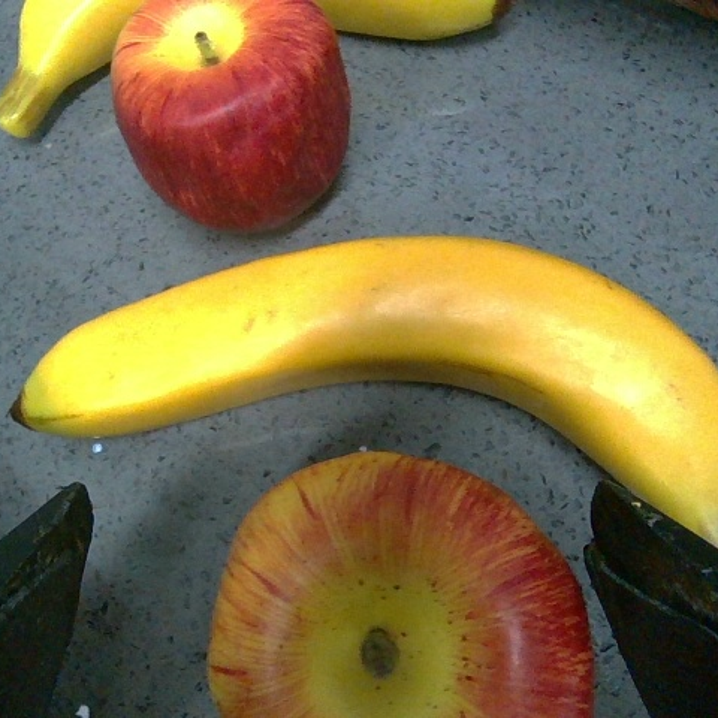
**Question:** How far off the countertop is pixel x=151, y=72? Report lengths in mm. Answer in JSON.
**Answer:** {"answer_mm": 61}

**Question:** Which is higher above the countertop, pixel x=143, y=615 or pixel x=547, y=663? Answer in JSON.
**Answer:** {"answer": "pixel x=547, y=663"}

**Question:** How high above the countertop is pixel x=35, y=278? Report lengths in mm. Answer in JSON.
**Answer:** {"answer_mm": 0}

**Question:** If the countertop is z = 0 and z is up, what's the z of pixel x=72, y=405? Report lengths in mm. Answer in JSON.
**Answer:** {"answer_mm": 25}

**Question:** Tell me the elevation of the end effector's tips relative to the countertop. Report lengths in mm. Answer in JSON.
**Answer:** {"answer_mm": 66}

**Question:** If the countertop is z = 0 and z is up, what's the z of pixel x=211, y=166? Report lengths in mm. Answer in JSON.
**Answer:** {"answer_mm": 47}

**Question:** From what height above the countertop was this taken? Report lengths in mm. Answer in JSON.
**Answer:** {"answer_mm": 168}

